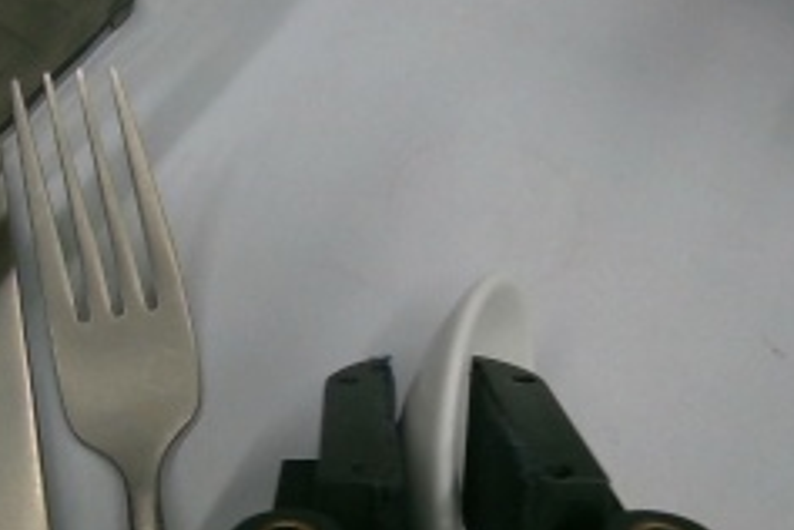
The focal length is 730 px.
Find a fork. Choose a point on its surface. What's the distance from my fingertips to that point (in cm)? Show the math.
Where the fingertips would meet: at (427, 424), depth ≈ 11.4 cm
Fork: at (122, 337), depth ≈ 12.7 cm
Forward = object depth - fingertip depth = 12.7 - 11.4 = 1.3 cm
Right of the fingertips ≈ -5.2 cm
Down from the fingertips ≈ -1.4 cm
Total distance = sqrt(forward^2 + right^2 + down^2) = sqrt(1.3^2 + (-5.2)^2 + (-1.4)^2) = 5.5 cm
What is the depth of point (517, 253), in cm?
14.1
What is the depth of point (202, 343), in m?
0.13
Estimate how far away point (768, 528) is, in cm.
11.9
